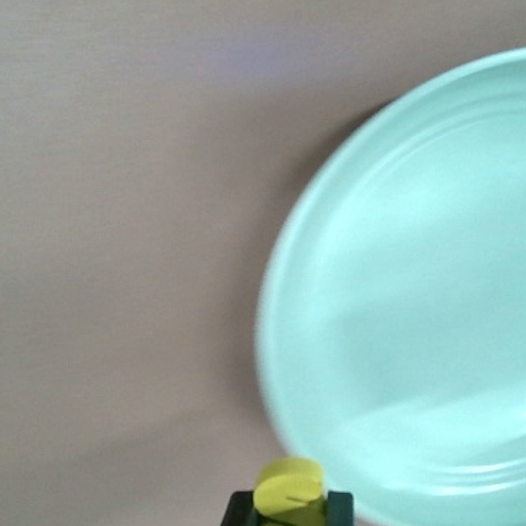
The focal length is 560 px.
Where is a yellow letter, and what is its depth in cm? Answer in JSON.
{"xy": [289, 502], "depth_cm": 14.5}
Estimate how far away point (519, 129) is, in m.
0.20
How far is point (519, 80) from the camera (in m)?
0.18
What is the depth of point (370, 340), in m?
0.22
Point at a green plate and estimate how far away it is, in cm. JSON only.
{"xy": [471, 263], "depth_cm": 21.7}
